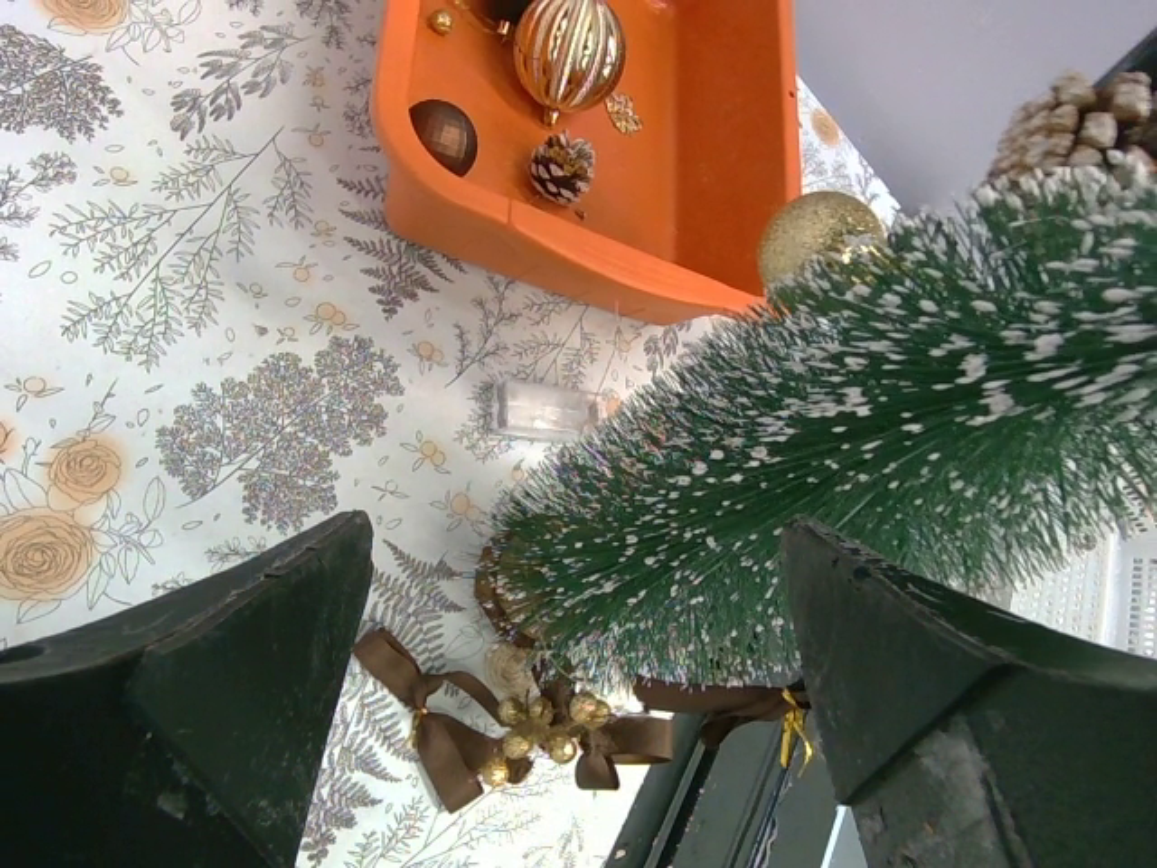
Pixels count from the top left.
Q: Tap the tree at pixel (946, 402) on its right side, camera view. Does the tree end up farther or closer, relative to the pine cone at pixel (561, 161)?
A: closer
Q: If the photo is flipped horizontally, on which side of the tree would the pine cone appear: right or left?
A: right
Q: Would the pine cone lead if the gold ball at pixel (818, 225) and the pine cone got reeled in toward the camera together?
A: no
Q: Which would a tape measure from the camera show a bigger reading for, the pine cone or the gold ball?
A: the pine cone
